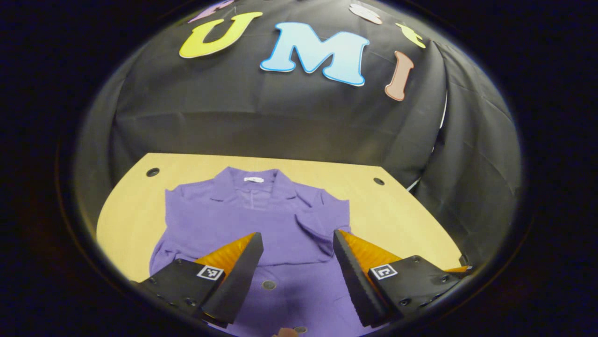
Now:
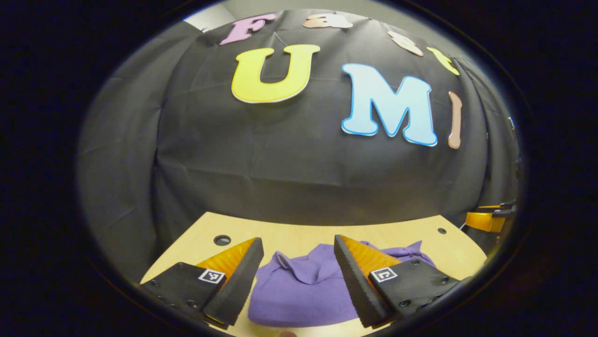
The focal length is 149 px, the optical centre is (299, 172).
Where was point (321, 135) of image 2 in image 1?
[240, 73]
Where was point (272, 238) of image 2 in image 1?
[194, 167]
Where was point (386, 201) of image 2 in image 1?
[305, 135]
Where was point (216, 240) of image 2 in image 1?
[148, 174]
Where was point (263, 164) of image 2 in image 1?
[192, 102]
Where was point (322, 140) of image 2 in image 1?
[241, 77]
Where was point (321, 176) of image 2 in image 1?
[237, 107]
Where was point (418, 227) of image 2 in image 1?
[350, 172]
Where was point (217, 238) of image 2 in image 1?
[150, 171]
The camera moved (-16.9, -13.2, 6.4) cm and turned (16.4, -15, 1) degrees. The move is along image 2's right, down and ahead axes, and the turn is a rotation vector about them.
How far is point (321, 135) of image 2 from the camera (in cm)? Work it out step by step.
Same point in image 1: (240, 73)
Lens distortion: too large to triangulate
Depth by eye: about 47.9 cm
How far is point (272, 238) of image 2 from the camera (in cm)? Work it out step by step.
Same point in image 1: (194, 167)
Lens distortion: too large to triangulate
Depth by eye: about 45.3 cm
